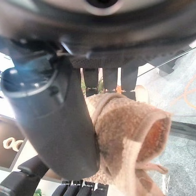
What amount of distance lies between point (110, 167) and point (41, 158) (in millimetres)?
45

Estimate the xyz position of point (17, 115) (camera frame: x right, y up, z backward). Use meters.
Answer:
(-0.037, -0.008, -0.057)

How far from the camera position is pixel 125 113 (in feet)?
0.268

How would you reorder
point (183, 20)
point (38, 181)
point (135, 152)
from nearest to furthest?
point (183, 20), point (135, 152), point (38, 181)

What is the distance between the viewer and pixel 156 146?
0.301ft

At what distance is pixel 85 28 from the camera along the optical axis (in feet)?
0.154

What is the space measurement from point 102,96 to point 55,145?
0.161 feet

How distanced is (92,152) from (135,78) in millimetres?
77

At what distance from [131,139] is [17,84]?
0.226 feet

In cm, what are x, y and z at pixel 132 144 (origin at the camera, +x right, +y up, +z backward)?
(2.2, -3.0, -7.7)

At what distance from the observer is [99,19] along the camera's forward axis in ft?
0.146

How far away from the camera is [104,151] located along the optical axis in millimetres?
85

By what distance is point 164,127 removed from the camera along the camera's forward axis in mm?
90

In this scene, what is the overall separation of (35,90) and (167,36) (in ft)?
0.191

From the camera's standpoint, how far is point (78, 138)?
0.232 feet

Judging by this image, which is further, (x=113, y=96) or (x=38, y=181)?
(x=38, y=181)

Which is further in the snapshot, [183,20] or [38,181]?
[38,181]

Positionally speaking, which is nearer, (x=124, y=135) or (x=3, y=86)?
(x=3, y=86)

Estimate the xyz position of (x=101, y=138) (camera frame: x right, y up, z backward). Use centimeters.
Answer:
(0.3, -2.8, -8.5)

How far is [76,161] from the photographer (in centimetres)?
7.6

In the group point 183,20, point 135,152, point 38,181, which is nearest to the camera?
point 183,20

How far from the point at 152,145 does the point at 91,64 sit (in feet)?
0.243

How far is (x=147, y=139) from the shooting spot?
91mm
